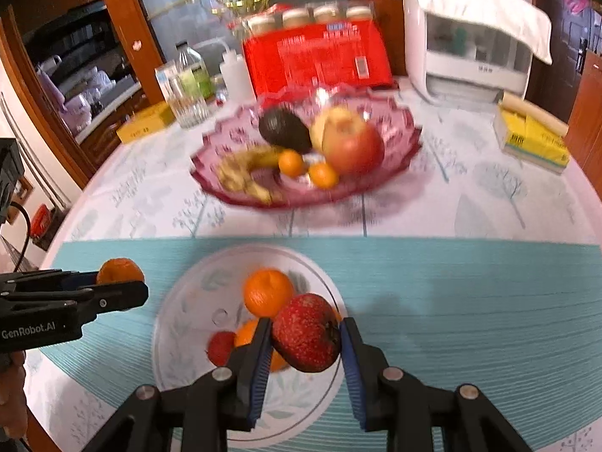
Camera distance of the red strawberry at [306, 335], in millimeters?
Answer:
The camera is 106mm from the red strawberry at [306, 335].
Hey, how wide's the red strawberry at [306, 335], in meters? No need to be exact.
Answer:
roughly 0.03m
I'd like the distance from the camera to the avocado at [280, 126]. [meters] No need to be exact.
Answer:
Looks like 0.32m.
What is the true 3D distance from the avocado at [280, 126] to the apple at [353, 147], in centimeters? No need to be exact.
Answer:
Approximately 13cm.
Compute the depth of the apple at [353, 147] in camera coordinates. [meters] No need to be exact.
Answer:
Somewhere near 0.24m.
